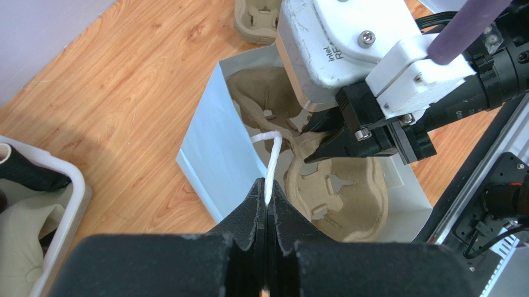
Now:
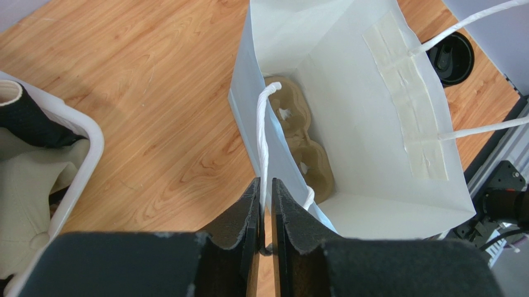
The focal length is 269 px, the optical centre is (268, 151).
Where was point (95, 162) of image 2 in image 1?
[78, 202]
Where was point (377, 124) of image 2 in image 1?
hidden
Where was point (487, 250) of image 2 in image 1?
[495, 250]
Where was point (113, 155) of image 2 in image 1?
[106, 190]
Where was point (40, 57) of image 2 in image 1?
[42, 114]
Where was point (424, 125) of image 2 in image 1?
hidden
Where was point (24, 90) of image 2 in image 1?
[13, 150]
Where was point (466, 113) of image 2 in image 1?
hidden
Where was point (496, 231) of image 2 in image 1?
[504, 229]
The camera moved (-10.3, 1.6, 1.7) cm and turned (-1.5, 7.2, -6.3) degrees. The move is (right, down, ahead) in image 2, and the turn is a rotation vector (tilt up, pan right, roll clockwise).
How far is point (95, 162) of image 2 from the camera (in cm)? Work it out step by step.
Match in image 1: (78, 202)
Lens distortion: small
Without the rotation = (78, 202) rotated by (1.5, -7.2, 6.3) degrees = (18, 175)
Disparity in x = 18 − 95 = -77 px
Pixels from centre = 18 − 268 = -250 px
Depth = (focal length × move right − pixels from centre × move ahead) ÷ disparity = (269 × (-10.3) − (-250) × 1.7) ÷ (-77) = (-2770.7 − (-425)) ÷ (-77) = -2345.7 ÷ (-77) = 30.5 cm
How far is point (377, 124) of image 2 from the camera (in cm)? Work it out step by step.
Match in image 1: hidden, so can't triangulate
Estimated depth ≈ 30.0 cm
